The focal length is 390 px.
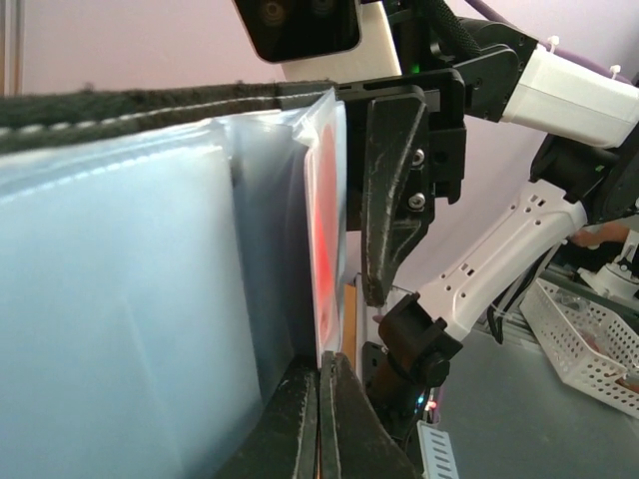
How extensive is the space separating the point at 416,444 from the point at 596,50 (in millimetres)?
640

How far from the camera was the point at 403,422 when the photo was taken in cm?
47.9

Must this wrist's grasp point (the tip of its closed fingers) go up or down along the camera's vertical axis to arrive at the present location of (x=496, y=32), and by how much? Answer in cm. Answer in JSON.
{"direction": "up", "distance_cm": 16.0}

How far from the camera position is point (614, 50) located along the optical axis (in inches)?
23.66

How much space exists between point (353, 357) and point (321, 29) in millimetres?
502

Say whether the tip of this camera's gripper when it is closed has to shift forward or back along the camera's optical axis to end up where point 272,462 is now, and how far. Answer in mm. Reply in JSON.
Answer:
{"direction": "back", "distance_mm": 42}

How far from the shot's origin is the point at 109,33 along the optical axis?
0.652 m

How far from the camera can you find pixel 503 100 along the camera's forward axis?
10.41 inches

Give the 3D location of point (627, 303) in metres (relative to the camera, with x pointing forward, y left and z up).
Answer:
(1.149, -0.924, -0.200)

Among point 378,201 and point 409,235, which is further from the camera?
point 409,235

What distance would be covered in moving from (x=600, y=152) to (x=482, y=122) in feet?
1.002

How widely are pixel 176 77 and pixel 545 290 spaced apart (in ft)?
2.793

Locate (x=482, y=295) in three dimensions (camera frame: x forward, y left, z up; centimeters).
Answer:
(42.3, -18.1, -6.4)

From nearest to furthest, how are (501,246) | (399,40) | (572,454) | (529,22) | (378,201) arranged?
(378,201) < (399,40) < (501,246) < (572,454) < (529,22)

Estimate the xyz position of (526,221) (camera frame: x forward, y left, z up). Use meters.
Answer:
(0.411, -0.223, 0.016)

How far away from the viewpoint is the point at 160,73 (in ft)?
2.200

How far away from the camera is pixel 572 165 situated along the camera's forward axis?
1.296ft

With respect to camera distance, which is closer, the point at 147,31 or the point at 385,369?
the point at 385,369

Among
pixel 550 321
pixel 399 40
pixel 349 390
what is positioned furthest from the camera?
pixel 550 321

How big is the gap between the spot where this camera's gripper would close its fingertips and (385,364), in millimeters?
423

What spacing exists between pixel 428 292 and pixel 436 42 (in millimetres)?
292

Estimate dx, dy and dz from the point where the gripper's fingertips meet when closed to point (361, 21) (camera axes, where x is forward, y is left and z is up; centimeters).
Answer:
(5.4, -1.7, 11.7)

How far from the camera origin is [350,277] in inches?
30.88

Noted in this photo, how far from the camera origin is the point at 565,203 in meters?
0.394

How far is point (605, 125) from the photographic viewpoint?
338 mm

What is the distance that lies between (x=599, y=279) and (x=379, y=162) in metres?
1.364
